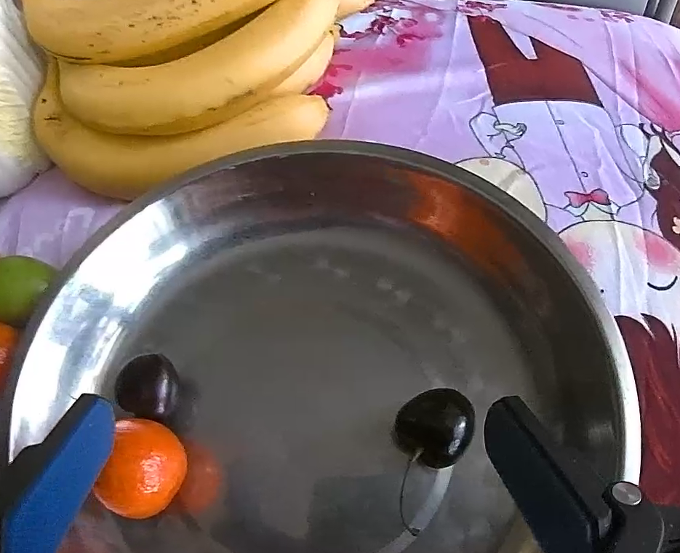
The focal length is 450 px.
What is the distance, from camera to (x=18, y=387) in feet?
0.468

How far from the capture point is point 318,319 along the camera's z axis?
0.614 ft

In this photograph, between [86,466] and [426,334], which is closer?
[86,466]

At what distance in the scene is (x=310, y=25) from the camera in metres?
0.205

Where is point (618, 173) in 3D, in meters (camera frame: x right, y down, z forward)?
(0.159, -0.056, 0.213)

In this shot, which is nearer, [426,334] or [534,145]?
[426,334]

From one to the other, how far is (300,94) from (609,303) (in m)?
0.195

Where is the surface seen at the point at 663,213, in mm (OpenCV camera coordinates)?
(178, -32, 195)

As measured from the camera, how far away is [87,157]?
0.209 metres

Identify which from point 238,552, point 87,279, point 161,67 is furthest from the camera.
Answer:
point 161,67

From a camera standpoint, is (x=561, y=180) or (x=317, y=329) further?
(x=561, y=180)

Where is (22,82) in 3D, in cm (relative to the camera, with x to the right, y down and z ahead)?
(-18.3, -11.4, 19.4)

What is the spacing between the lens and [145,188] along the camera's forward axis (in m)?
0.218

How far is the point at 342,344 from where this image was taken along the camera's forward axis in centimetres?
18.1

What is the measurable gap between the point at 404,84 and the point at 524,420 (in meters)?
0.228

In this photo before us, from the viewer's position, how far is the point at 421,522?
0.143 metres

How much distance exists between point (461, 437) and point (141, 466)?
0.107m

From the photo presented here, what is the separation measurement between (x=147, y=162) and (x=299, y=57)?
96mm

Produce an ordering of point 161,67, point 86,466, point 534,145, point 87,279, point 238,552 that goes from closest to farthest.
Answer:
point 86,466
point 238,552
point 87,279
point 161,67
point 534,145

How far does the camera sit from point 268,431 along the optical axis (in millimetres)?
165

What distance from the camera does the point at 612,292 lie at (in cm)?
17.6

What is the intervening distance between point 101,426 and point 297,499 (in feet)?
0.276
